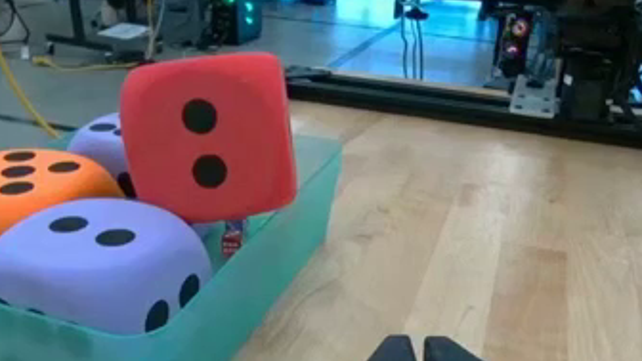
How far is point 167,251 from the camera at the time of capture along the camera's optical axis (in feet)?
0.912

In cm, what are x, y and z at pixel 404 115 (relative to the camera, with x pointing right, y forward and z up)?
(10.1, 75.0, 7.6)

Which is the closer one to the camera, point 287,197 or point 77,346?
point 77,346

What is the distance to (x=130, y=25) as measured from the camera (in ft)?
15.154

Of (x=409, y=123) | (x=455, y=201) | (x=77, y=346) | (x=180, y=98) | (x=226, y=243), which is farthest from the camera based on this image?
(x=409, y=123)

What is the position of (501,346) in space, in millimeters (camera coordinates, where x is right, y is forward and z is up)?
(103, 340, -95)

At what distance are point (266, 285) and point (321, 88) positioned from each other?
0.466 m

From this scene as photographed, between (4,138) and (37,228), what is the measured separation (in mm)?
2946

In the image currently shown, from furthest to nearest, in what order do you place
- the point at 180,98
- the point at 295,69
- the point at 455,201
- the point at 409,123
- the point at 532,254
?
the point at 295,69, the point at 409,123, the point at 455,201, the point at 532,254, the point at 180,98

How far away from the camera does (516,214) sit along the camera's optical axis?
0.505 m

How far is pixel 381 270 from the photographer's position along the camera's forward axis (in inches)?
16.39

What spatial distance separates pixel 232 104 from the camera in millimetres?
304

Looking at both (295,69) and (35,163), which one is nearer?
(35,163)

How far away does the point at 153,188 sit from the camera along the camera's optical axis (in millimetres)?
311

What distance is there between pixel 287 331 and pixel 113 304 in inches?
4.85

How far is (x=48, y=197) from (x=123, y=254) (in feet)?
0.252

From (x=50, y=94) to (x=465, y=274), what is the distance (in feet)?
11.972

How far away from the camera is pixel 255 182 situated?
0.312m

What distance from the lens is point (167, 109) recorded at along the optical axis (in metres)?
0.304

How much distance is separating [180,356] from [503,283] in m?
0.231

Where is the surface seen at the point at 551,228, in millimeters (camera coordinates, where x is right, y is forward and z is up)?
(185, 484, -38)

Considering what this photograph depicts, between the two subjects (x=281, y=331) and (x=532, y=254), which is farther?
(x=532, y=254)

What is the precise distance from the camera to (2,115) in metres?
3.192
